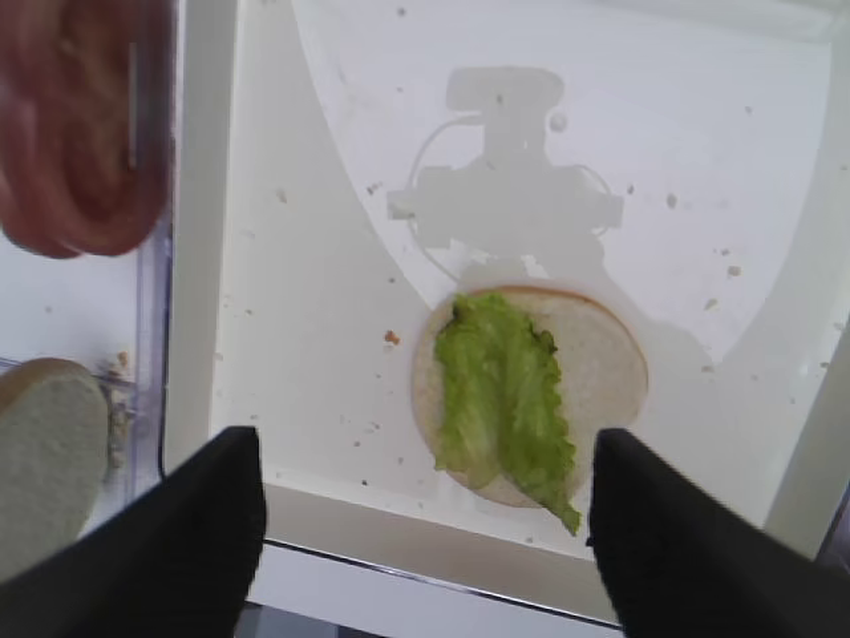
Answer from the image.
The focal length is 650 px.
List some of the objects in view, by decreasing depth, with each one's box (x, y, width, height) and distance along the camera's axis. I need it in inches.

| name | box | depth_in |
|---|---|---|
| round bread slice | [413, 287, 235, 221] | 9.5 |
| white tray | [165, 0, 685, 618] | 9.5 |
| green lettuce leaf | [436, 294, 144, 240] | 9.3 |
| round bread slice | [0, 359, 109, 223] | 9.3 |

